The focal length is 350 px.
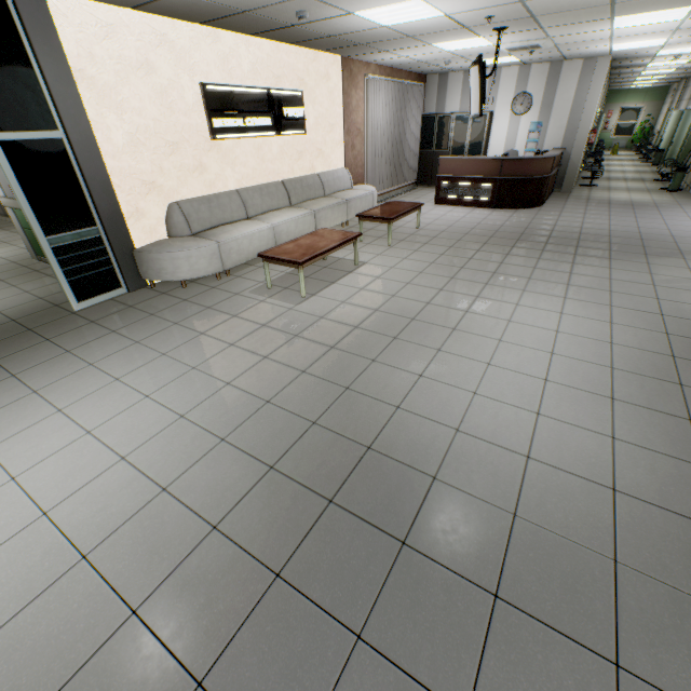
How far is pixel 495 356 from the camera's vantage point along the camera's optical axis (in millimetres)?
3463

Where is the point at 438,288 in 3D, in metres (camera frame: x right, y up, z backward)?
(1.33, 0.81, -4.91)

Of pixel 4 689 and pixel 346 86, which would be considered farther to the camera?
pixel 346 86

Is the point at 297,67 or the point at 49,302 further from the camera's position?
the point at 297,67

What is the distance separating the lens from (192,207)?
544 centimetres

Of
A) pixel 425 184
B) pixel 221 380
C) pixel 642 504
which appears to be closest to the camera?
pixel 642 504

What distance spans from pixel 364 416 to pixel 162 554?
159cm

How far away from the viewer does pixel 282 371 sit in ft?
11.0

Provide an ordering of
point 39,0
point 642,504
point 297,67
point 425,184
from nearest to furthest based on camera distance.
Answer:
point 642,504, point 39,0, point 297,67, point 425,184

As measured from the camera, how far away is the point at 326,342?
12.4 feet

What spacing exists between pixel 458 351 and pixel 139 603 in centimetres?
312

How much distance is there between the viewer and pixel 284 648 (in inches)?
62.2

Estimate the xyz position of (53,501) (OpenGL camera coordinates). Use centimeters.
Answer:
(-191, -102, -225)

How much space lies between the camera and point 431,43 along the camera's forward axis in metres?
6.76

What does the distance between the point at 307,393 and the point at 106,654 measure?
1.95 meters

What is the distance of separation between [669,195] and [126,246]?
44.6 feet

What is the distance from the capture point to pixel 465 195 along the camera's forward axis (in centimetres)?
927

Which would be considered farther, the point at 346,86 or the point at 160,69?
the point at 346,86

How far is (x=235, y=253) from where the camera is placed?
18.1 feet

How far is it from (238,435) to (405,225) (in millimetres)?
6758

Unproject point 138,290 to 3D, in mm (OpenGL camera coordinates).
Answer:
(-3116, 822, -5207)

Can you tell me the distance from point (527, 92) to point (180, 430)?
1289 centimetres

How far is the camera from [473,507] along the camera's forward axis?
2121 millimetres
